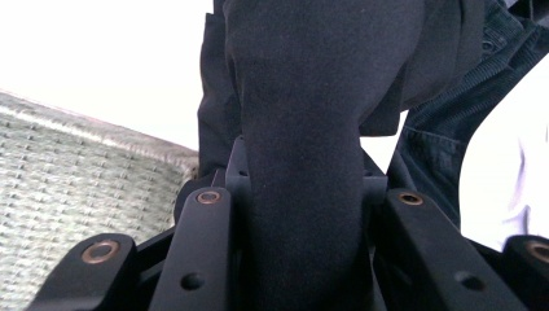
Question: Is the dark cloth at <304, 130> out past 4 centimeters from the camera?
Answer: yes

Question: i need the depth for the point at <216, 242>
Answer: about 6.0 centimeters

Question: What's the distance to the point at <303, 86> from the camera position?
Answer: about 7.3 centimeters

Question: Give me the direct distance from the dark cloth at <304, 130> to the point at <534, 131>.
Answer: about 38.2 centimeters

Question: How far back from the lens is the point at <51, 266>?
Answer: about 29.2 centimeters

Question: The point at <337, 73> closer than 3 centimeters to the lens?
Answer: no

